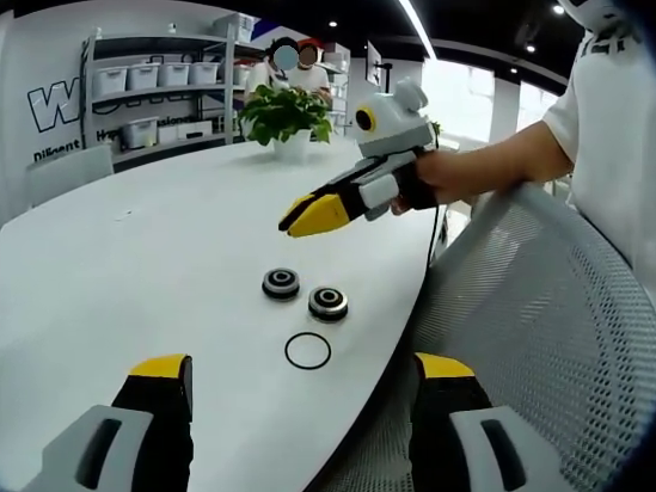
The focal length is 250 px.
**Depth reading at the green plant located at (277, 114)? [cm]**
83.0

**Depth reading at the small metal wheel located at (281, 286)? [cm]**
27.7

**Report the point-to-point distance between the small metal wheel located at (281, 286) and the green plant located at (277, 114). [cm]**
76.2

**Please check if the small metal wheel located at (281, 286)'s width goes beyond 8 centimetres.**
no

